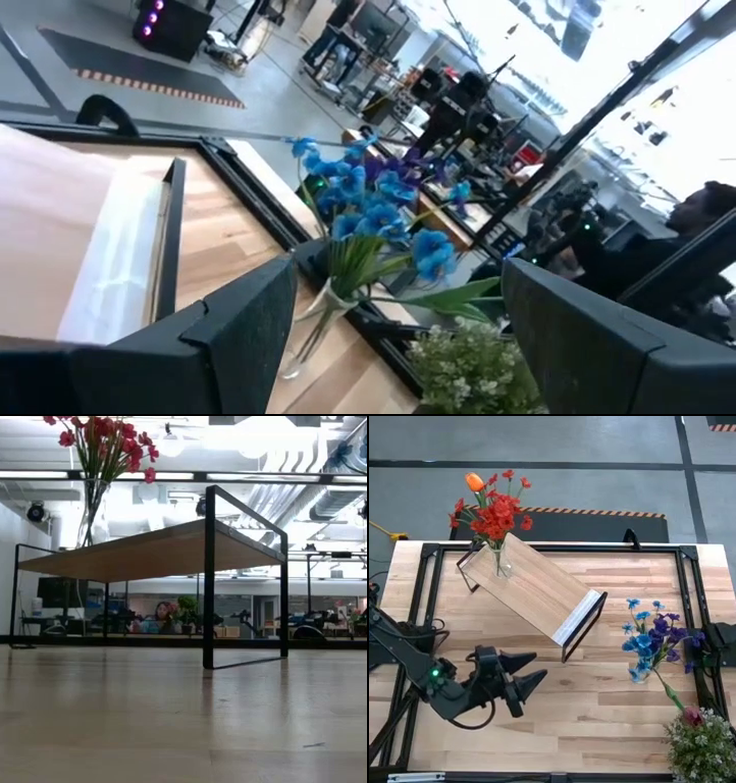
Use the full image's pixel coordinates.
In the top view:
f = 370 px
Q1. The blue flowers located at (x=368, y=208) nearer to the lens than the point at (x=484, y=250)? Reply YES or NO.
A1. YES.

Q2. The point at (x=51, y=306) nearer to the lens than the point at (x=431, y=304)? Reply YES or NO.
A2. YES.

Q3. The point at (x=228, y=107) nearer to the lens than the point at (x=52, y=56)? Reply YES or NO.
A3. NO.

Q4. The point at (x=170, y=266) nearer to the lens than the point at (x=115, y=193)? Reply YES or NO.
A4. YES.

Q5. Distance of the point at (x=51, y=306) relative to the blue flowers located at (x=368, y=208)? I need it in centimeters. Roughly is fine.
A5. 24 cm.

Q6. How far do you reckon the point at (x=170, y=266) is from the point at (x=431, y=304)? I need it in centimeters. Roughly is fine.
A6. 27 cm.

